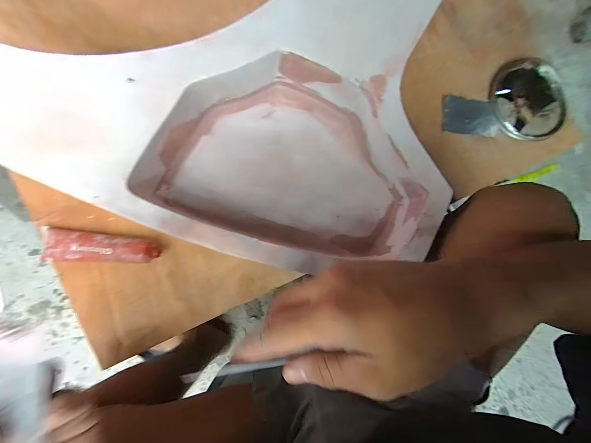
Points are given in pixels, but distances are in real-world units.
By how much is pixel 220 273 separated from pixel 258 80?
0.978 feet

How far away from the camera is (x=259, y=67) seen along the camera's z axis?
1.044ft

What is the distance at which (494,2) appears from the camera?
49.2 cm

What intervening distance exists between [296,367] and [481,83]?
59.2cm

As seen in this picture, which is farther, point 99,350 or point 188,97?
point 99,350

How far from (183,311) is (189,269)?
67 mm

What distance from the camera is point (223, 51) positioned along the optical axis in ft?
0.939

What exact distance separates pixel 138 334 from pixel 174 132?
316 millimetres

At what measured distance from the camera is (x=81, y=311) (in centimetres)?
38.1

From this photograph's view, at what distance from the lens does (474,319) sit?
14.0 cm

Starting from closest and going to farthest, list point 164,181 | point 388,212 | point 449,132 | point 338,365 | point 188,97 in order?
point 338,365 → point 188,97 → point 164,181 → point 388,212 → point 449,132

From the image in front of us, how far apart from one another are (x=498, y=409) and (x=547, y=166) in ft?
2.273

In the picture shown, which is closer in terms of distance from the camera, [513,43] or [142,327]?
[142,327]

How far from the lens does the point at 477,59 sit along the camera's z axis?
47.1 centimetres

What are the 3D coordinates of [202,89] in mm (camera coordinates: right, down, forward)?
(-111, -158, 297)

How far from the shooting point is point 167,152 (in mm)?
322

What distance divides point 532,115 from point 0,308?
1.230 m

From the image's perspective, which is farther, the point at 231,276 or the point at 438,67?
the point at 438,67

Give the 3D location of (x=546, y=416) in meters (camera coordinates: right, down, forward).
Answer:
(0.727, 0.565, 0.723)

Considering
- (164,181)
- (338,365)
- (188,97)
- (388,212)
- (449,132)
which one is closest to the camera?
(338,365)

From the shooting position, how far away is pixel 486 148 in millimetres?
461

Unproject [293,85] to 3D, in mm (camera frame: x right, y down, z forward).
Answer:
(-4, -201, 368)

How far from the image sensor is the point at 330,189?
0.380 metres
